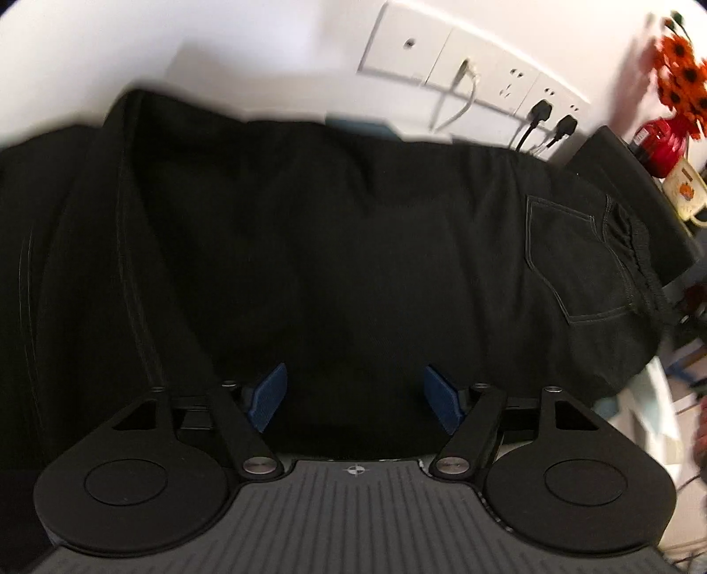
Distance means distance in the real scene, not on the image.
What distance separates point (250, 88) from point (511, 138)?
43.3 cm

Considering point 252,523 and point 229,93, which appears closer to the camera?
point 252,523

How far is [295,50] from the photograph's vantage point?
0.299 m

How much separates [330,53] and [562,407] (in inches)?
15.83

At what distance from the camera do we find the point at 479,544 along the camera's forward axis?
38 millimetres

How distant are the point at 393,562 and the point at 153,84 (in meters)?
0.428

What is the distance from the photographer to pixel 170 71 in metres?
0.264

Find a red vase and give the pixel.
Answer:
[663,137]

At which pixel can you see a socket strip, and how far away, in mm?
[481,69], 366 mm

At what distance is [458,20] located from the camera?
0.968 ft

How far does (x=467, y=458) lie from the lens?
61mm

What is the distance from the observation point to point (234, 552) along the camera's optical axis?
3.6cm

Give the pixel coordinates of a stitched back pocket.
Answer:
(570, 261)

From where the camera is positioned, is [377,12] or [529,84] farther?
[529,84]

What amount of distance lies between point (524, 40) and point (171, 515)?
55.7cm

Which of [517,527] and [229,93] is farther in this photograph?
[229,93]

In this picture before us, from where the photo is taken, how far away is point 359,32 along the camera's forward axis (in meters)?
0.298

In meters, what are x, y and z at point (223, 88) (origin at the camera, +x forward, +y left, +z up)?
(0.312, 0.156, 0.236)

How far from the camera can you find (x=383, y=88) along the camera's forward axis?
37.5cm

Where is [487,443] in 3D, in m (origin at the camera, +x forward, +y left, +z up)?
(0.067, -0.031, -0.036)
